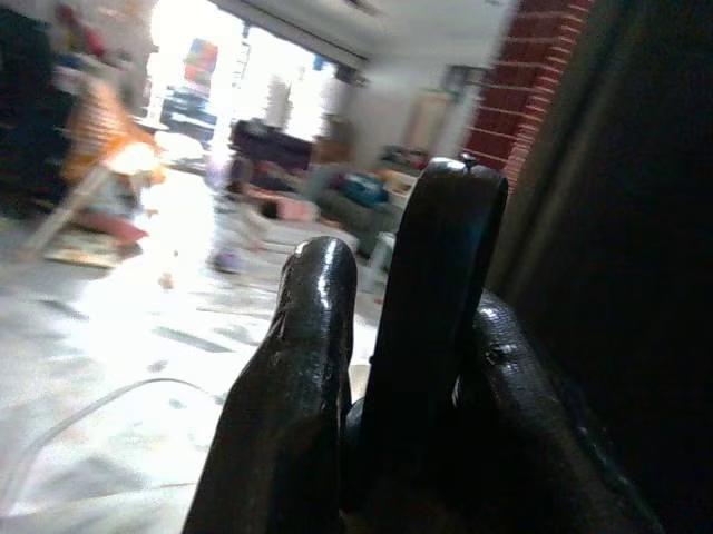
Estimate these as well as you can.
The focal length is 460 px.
Query: Answer this for the image: the spot at (452,224) closer to the camera than the spot at (527,116)? Yes or no?
Result: Yes
Query: How far into the scene is the spot at (477,112), counting from the camera?
Result: 1010 millimeters
Query: How far does the spot at (509,77) lie from the point of view of this shot?
Result: 965 millimeters
Query: Is the spot at (455,229) further back in the scene than the spot at (556,102)? Yes or no?
Result: No
Query: How far does the spot at (477,112) sit from the spot at (509,77)?
Result: 96 millimeters
Query: For the log: distance between the spot at (406,385) and the spot at (455,229)?
Result: 24 millimeters
Query: What's the z-distance of the spot at (406,385) from the camera?
Result: 69 millimeters
Query: If you measured straight from the spot at (527,116) to the spot at (556,102) with a ruler, what would you get?
Result: 61 millimeters
